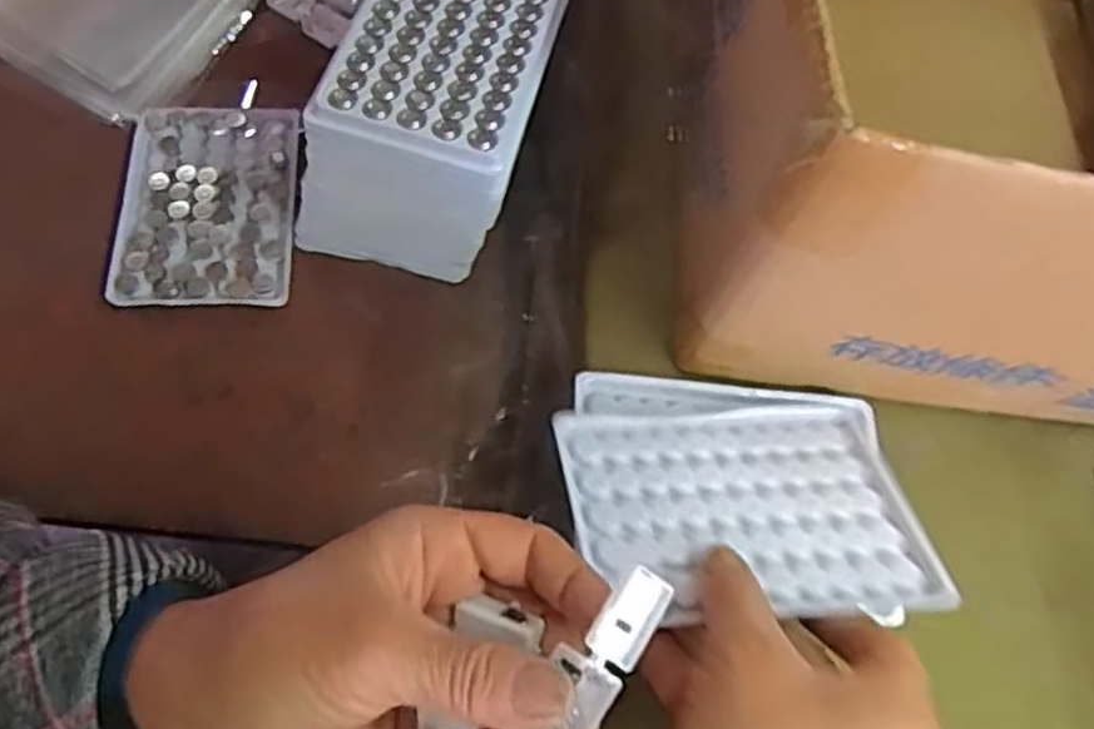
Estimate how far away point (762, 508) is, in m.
0.351
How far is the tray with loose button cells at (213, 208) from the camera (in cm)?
49.3
